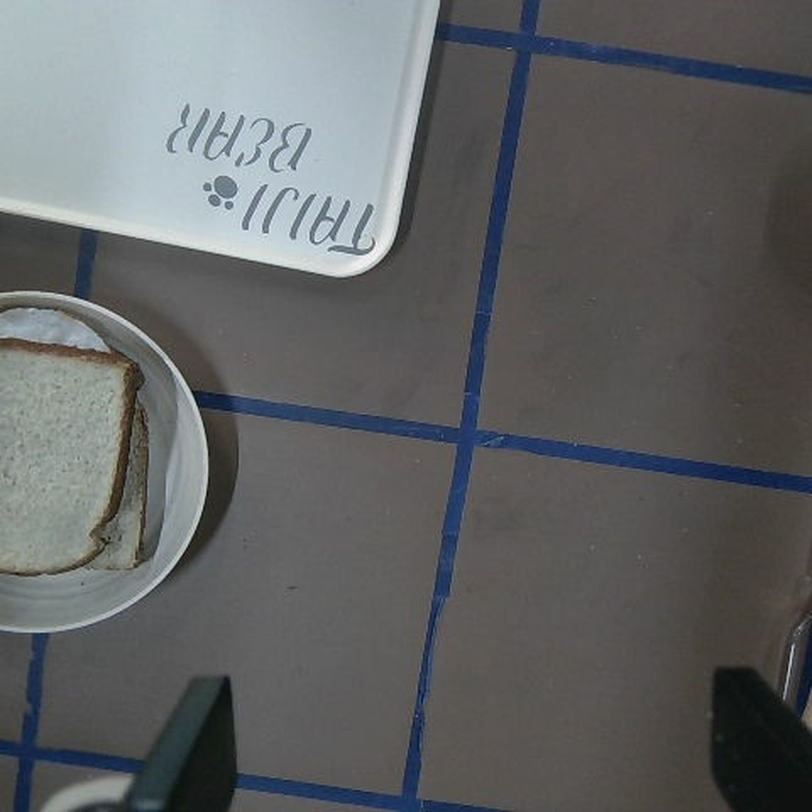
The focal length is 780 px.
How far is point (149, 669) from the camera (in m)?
0.49
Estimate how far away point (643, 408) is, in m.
0.48
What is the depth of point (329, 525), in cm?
48.8
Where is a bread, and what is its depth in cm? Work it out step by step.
Position in the image: (31, 418)
Endpoints: (3, 570), (35, 344)
Size in pixels = sqrt((35 - 3)**2 + (570 - 344)**2) = 228 px
True size ~ 13.7 cm
Distance = focal length * true size / size in pixels = 780 * 13.7 / 228 = 46.9 cm
